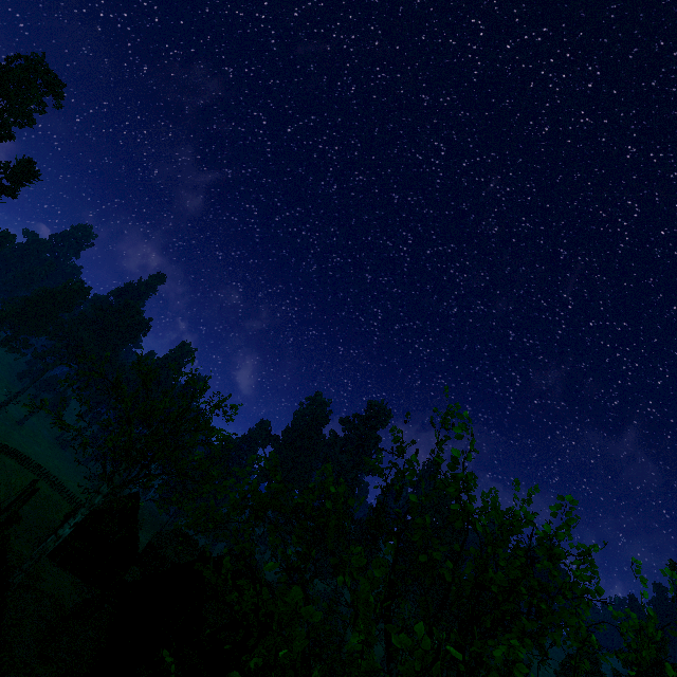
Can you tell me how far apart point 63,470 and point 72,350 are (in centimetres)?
2597

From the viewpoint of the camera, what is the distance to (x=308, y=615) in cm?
321

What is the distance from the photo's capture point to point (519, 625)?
5699 millimetres

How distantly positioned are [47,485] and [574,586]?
2609 inches

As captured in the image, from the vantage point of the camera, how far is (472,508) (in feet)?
19.1

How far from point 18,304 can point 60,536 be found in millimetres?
84155

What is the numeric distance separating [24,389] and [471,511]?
96.2m

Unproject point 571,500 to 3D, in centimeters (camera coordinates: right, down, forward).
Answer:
(465, 324, 675)

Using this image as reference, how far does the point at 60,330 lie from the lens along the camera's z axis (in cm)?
7638

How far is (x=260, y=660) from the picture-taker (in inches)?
109

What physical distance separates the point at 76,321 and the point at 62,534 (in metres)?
74.1

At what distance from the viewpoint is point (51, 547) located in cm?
2036

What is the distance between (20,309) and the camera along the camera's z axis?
70375 mm

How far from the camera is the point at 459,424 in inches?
226

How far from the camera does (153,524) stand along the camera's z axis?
7700cm

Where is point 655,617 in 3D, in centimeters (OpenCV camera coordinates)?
(453, 399, 484)

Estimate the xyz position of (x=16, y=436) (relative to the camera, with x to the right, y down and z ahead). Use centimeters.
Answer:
(-6423, 1951, 6750)
